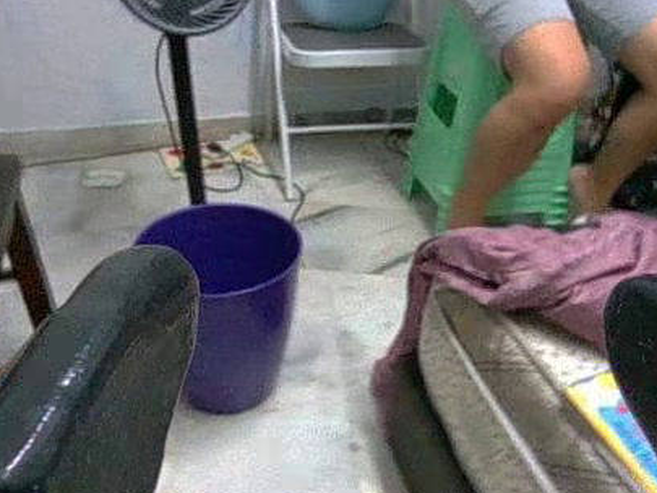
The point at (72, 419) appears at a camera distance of 6.2 cm.
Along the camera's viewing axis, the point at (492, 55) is 116.9 cm out.
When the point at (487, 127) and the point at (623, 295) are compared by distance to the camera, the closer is the point at (623, 295).
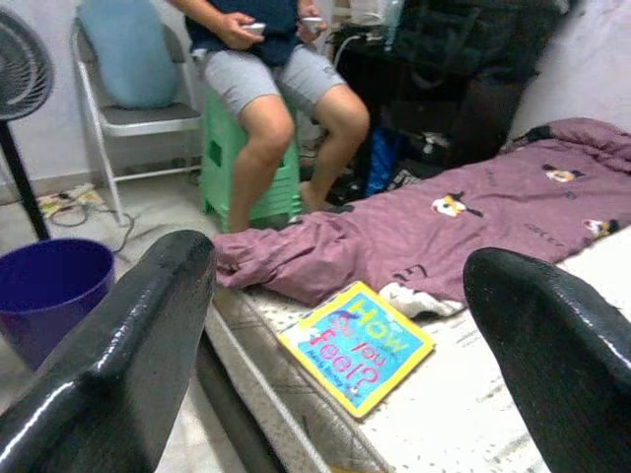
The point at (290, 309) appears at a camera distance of 66.8 cm.
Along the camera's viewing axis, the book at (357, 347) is 58.7 cm out.
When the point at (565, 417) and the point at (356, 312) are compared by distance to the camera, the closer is the point at (565, 417).
